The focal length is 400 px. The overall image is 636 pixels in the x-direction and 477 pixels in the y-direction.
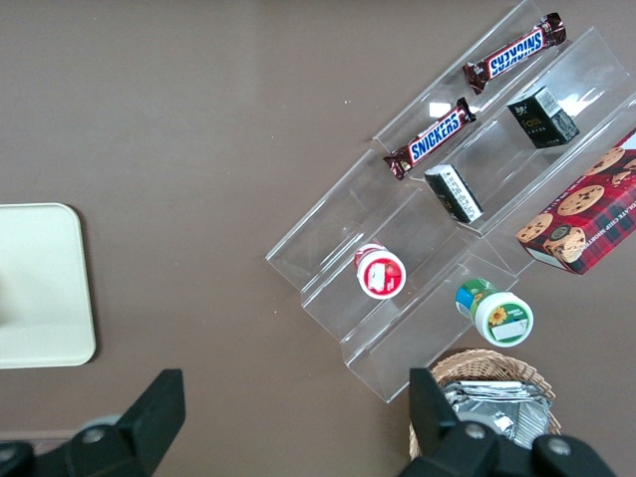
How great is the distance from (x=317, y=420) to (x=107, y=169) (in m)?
0.513

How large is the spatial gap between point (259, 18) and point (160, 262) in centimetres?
38.8

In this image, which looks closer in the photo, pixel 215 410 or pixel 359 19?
pixel 359 19

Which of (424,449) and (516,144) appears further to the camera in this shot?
(516,144)

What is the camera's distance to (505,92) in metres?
0.547

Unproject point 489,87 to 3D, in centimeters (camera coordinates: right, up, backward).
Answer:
(24.0, 21.1, -54.9)

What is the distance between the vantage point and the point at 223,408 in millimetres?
647

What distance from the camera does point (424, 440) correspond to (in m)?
0.124

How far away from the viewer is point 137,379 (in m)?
0.642

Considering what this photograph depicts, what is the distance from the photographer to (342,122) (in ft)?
1.917

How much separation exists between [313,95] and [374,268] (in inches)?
11.86

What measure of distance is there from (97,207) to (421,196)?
48.5 centimetres

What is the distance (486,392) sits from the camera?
58.9cm

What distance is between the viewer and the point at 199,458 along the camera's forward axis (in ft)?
2.161

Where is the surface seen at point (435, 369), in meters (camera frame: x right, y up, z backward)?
(0.181, -0.203, -0.610)

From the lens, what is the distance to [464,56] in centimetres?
57.0

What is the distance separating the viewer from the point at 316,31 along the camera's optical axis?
1.859ft

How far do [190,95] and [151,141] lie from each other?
91 millimetres

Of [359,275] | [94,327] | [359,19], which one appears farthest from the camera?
[94,327]

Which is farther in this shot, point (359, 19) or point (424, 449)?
point (359, 19)

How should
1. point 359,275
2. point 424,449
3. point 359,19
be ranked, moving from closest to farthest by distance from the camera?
1. point 424,449
2. point 359,275
3. point 359,19

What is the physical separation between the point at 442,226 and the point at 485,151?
0.128 meters

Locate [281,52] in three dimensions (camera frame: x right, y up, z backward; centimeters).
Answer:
(-5.2, 26.9, -57.1)
